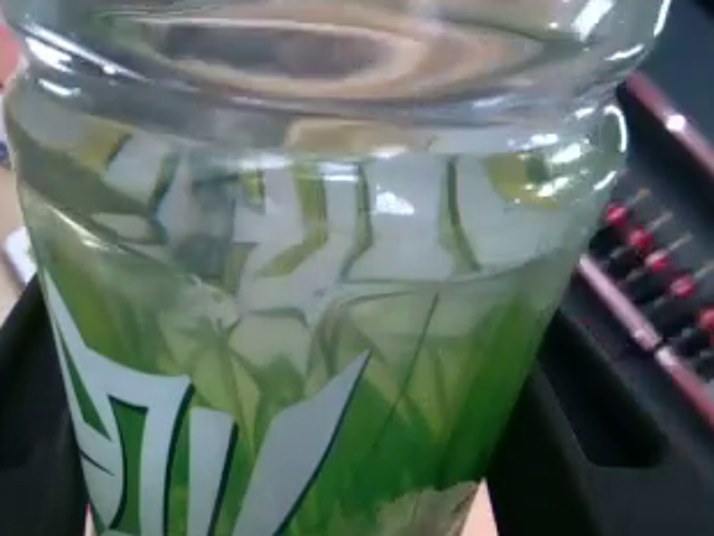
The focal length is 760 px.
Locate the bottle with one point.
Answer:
(299, 319)

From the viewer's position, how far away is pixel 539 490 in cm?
9.1

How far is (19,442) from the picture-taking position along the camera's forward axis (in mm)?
83

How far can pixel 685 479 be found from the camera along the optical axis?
0.280 ft

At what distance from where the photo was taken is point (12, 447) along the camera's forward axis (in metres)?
0.083

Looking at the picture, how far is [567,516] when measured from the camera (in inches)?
3.30
